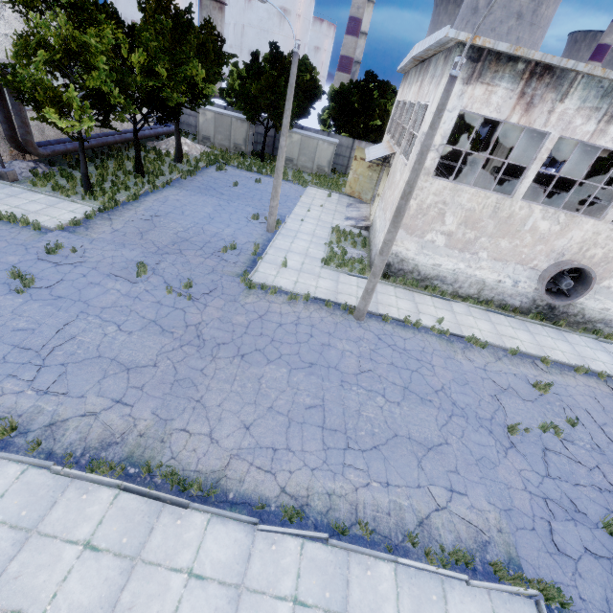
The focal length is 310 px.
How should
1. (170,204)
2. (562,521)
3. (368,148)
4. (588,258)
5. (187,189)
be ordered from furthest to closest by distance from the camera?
1. (368,148)
2. (187,189)
3. (170,204)
4. (588,258)
5. (562,521)

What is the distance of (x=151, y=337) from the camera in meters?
10.0

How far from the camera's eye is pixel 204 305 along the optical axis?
38.9 feet

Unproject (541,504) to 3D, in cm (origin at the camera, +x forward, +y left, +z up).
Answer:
(819, -628, -528)

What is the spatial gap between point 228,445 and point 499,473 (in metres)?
7.57

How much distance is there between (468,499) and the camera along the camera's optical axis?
310 inches

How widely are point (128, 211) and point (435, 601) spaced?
19786mm

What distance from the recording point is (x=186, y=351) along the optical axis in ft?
32.2

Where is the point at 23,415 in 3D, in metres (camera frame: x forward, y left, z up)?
(7.27, 6.72, -2.58)

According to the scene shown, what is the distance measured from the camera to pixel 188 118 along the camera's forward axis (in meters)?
34.8

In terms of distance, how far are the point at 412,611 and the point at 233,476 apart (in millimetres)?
4382

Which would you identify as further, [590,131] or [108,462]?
[590,131]

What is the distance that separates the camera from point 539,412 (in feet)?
35.9

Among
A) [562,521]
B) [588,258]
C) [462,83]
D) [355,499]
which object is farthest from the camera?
[588,258]

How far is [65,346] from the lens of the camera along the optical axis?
905cm

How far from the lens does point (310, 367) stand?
10406 millimetres

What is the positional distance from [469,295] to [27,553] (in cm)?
1846

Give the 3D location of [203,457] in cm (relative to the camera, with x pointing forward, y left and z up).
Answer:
(736, 247, -362)

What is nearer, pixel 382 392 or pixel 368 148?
pixel 382 392

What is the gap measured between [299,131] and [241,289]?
80.6ft

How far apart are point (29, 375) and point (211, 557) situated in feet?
21.6

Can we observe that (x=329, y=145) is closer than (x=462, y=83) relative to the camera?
No

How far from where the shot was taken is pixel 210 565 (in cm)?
580
